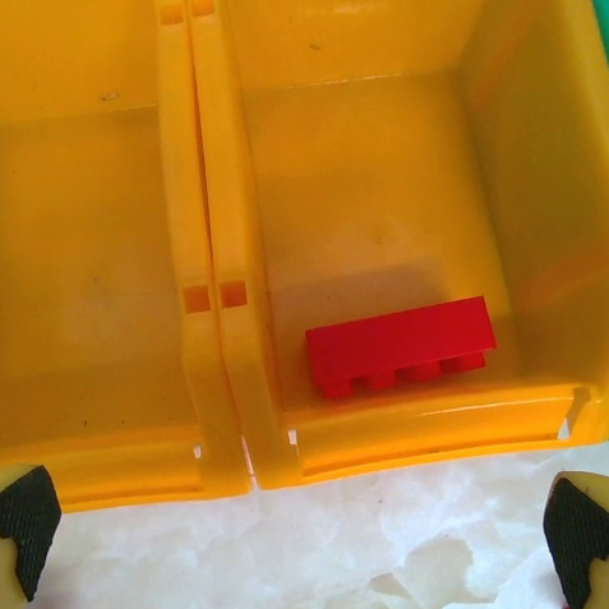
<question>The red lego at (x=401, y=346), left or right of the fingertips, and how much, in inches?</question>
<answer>About 1.4in to the right.</answer>
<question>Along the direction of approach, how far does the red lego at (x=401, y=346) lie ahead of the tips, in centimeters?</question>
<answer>8.0cm ahead.</answer>
